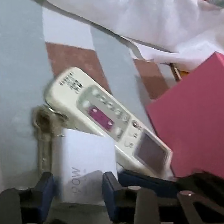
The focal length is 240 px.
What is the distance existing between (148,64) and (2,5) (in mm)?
222

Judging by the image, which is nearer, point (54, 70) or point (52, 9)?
point (54, 70)

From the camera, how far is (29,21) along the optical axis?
244mm

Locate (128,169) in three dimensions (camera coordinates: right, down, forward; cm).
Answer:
(1.6, 5.3, 22.0)

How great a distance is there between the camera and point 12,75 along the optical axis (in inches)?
7.99

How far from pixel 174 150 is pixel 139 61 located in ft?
0.475

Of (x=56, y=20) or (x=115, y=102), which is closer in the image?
(x=115, y=102)

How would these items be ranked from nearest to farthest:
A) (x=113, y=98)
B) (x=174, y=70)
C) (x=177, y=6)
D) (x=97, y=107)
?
(x=97, y=107) < (x=113, y=98) < (x=177, y=6) < (x=174, y=70)

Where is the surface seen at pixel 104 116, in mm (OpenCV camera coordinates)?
(-7, 4, 220)

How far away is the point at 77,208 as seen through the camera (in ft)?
0.554

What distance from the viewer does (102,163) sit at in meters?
0.176

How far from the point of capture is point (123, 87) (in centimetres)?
28.9

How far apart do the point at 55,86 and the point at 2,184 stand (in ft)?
0.312

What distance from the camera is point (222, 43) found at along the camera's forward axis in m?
0.436

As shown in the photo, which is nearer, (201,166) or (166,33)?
(201,166)

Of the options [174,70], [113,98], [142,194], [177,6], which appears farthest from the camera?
[174,70]

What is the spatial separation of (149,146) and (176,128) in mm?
42

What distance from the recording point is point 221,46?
44.2 centimetres

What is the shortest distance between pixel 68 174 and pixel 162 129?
0.477 ft

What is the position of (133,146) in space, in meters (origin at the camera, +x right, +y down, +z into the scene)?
(0.020, 0.032, 0.223)

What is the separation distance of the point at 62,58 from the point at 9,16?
0.076 m

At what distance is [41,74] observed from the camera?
0.736 feet

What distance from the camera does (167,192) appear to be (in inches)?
6.80
